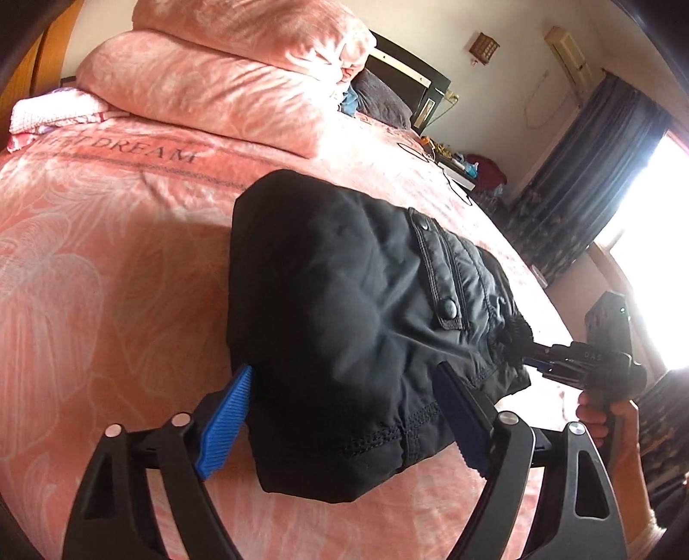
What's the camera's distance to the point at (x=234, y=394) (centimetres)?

9.1

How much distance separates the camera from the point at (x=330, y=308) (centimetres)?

13.6

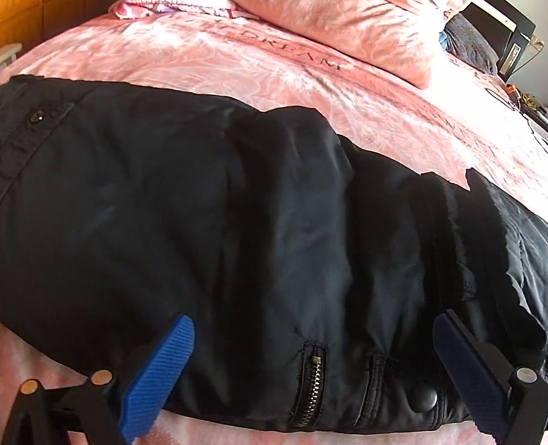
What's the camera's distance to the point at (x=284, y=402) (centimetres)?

11.8

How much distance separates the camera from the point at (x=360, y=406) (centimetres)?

12.3

